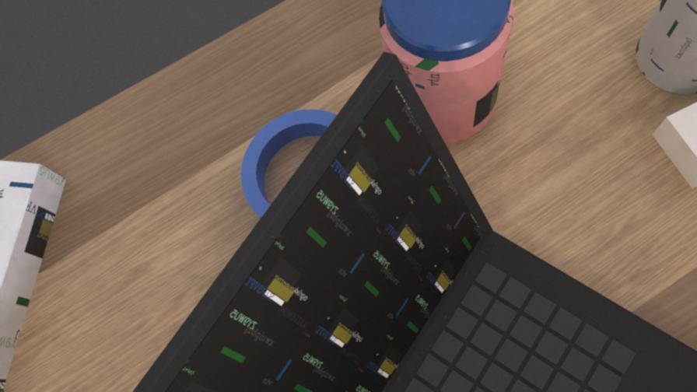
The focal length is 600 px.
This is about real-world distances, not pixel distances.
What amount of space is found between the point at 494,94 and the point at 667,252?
165 mm

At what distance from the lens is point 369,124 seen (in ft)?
0.965

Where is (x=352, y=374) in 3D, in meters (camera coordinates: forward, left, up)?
(0.365, -0.002, -0.108)

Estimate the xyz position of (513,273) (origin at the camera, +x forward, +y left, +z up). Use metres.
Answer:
(0.421, -0.115, -0.054)

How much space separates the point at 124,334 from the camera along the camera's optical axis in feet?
1.500

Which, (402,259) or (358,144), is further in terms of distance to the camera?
(402,259)

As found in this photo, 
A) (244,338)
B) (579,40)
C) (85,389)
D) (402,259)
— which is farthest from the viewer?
(579,40)

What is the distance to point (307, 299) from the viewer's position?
1.011 ft

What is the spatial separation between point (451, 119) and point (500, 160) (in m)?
0.062

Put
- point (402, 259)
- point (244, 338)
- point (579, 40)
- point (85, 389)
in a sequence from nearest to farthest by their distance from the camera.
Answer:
point (244, 338) < point (402, 259) < point (85, 389) < point (579, 40)

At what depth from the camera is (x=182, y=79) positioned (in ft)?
1.729

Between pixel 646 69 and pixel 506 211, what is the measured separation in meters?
0.154

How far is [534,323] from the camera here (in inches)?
16.05

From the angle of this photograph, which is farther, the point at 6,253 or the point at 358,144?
the point at 6,253

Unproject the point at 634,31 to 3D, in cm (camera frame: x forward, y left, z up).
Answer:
(48.3, -23.0, 13.2)

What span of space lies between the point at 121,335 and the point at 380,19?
0.302m

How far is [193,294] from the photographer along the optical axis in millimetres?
460

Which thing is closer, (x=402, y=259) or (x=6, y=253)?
(x=402, y=259)

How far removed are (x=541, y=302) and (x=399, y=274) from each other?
0.115 m

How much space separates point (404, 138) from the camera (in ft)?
1.044

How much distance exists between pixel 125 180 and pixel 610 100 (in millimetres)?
396

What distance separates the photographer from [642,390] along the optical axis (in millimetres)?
386

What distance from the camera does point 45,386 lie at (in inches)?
17.81
